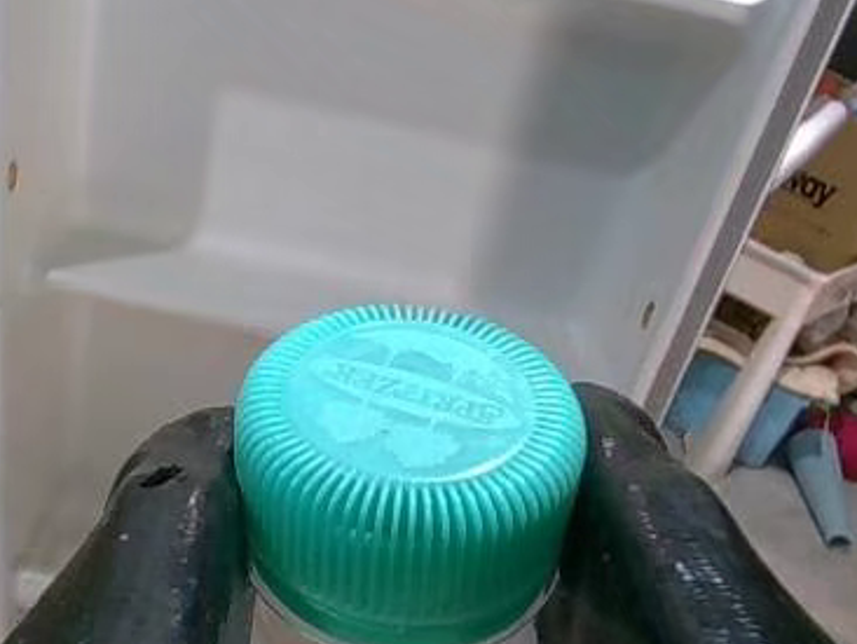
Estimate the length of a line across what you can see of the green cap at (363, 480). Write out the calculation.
Real span: about 2.9 cm
Endpoints: (240, 480), (579, 480)
Apparent span = 579 - 240 = 339 px
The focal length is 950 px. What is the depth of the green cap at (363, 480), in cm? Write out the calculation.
Distance = focal length * real span / apparent span = 950 * 2.9 / 339 = 8.1 cm
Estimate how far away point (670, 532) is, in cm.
7.1
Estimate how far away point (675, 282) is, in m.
0.462
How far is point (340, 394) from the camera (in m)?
0.086
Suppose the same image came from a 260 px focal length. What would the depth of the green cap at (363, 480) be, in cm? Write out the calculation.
Distance = focal length * real span / apparent span = 260 * 2.9 / 339 = 2.2 cm
